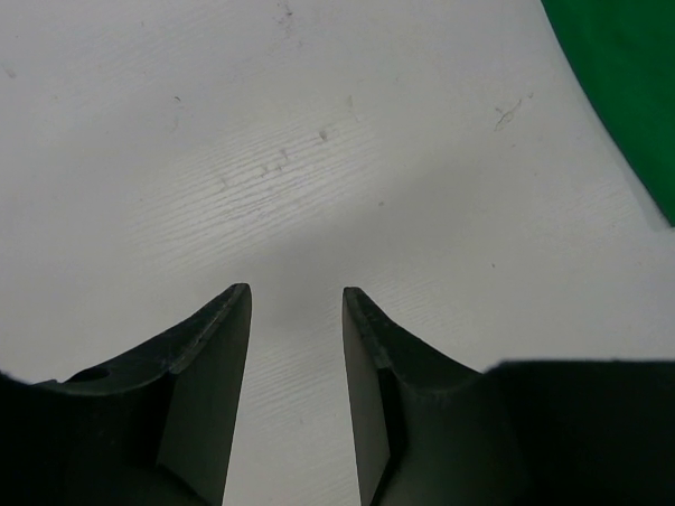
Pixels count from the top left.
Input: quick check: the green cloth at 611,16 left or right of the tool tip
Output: right
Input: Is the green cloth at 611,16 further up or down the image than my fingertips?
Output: Up
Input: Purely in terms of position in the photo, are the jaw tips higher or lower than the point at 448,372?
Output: Higher
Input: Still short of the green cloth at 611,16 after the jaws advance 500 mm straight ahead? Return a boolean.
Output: False
